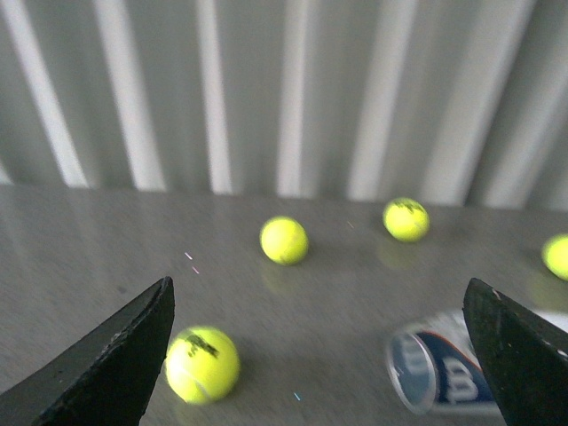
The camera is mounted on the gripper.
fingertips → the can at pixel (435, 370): 10.6 in
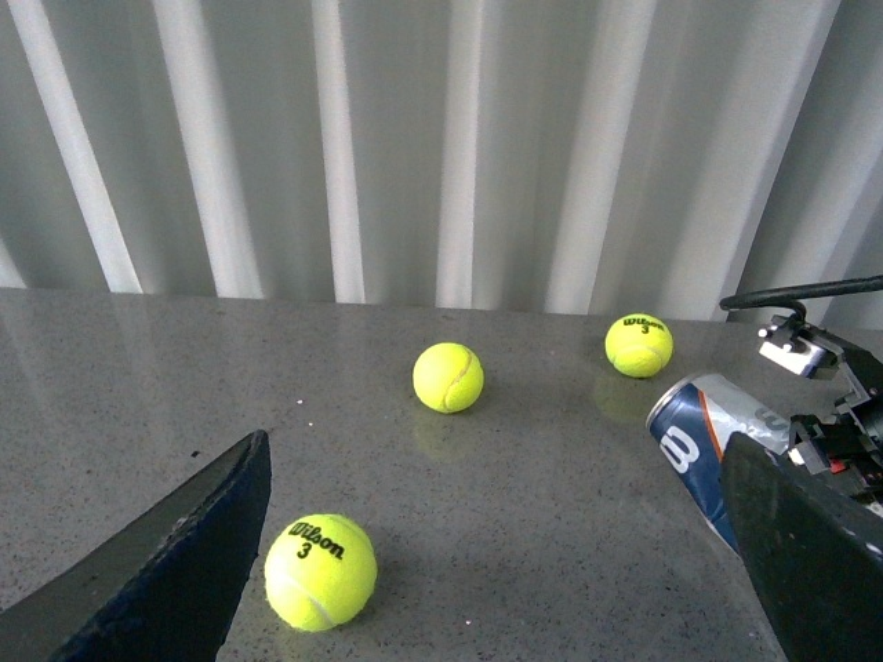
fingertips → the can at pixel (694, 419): 12.0 in
